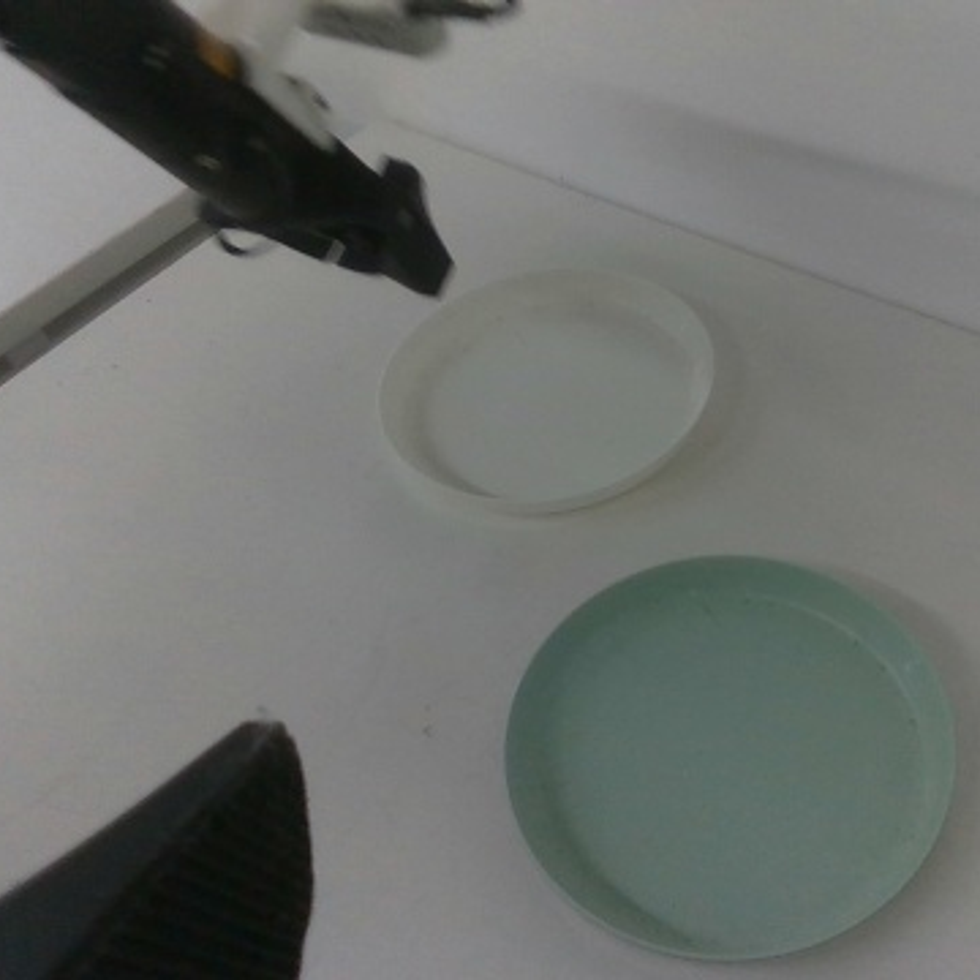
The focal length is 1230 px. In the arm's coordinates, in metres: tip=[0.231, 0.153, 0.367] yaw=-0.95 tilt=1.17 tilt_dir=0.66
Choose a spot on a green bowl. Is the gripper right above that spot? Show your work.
Green bowl: at (730, 749)
Where the gripper would land: below the picture
Gap right in the picture ≈ 0.009 m
Gap up in the picture ≈ 0.244 m
Picture right, in the arm's axes = (cos(yaw), sin(yaw)) = (cos(-0.95), sin(-0.95)) = (0.582, -0.813)
Picture up, in the arm's axes = (-sin(yaw), cos(yaw)) = (0.813, 0.582)
Move = gap right × picture right + gap up × picture up = 0.009 × (0.582, -0.813) + 0.244 × (0.813, 0.582) = (0.204, 0.135) m
Goal = tip + move = (0.231, 0.153) + (0.204, 0.135) = (0.435, 0.288) m
Distance to move = √(0.204² + 0.135²) = 0.245 m
Lined up (within 0.02 m)? 0.245 ≥ 0.02, so no
